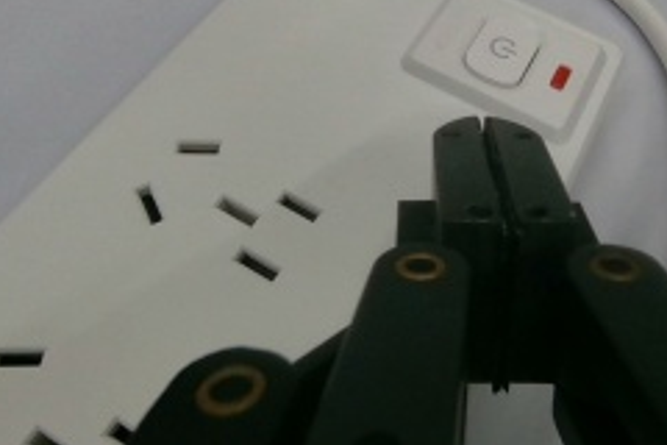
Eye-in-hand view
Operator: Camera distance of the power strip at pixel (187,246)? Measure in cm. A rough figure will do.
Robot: The power strip at pixel (187,246) sits 10 centimeters from the camera.
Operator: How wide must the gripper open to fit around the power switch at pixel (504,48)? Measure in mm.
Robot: In reality, the power switch at pixel (504,48) is 13 millimeters wide.
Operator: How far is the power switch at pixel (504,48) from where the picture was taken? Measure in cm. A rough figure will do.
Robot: The depth of the power switch at pixel (504,48) is 13 centimeters.
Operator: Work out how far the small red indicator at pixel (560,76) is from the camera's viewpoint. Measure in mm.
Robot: The small red indicator at pixel (560,76) appears at a camera distance of 128 millimeters.
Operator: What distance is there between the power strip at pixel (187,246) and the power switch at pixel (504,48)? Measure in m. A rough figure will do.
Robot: The power strip at pixel (187,246) and the power switch at pixel (504,48) are 0.07 meters apart.
